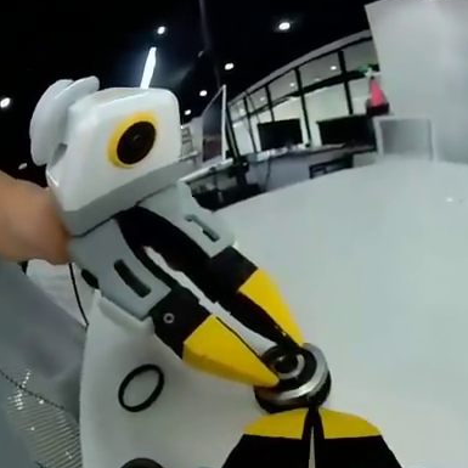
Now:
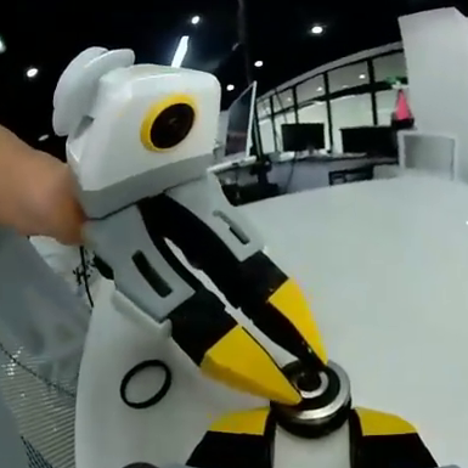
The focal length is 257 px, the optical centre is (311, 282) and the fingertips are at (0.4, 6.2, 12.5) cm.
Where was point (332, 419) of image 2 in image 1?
[311, 397]
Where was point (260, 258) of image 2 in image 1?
[230, 252]
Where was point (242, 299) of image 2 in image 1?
[217, 293]
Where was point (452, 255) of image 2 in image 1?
[430, 233]
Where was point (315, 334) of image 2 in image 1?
[287, 318]
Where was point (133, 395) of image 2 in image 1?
[130, 400]
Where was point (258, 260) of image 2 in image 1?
[228, 255]
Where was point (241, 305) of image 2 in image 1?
[218, 299]
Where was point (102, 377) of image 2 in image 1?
[101, 386]
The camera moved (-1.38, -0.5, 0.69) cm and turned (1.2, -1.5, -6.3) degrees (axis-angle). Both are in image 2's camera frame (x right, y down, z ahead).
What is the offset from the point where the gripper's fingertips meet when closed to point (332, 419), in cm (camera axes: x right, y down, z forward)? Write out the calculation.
Match in image 1: (311, 397)
Lens distortion: too large to triangulate
Depth by eye ≈ 11.2 cm
Right of the camera ≈ 1.0 cm
Down from the camera ≈ 6.6 cm
Offset = (right, down, depth) - fingertips = (1.0, 6.6, 11.2) - (0.4, 6.2, 12.5) = (0.6, 0.4, -1.3) cm
Is that point where the fingertips would close? yes
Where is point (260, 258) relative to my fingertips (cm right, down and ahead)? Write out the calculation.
Match in image 1: (230, 252)
Lens distortion: too large to triangulate
Depth by eye ≈ 13.2 cm
Right of the camera = (x - centre x) * depth / focal length = (260 - 311) * 13.2 / 257 = -2.6 cm
Down from the camera = (y - centre y) * depth / focal length = (258 - 282) * 13.2 / 257 = -1.2 cm
Offset = (right, down, depth) - fingertips = (-2.6, -1.2, 13.2) - (0.4, 6.2, 12.5) = (-3.0, -7.4, 0.7) cm
Is that point where the fingertips would close? no
